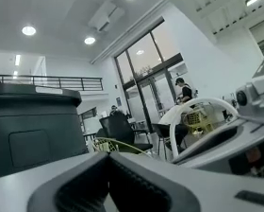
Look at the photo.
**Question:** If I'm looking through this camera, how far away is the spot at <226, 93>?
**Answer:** 4059 mm, roughly.

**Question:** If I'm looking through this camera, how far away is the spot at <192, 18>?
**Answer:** 2570 mm, roughly.

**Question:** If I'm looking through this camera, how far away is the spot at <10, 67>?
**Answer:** 4373 mm, roughly.

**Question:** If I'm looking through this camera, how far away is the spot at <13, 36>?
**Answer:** 3791 mm, roughly.

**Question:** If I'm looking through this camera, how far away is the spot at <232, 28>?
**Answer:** 3653 mm, roughly.

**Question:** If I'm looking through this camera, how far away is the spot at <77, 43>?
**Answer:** 5692 mm, roughly.

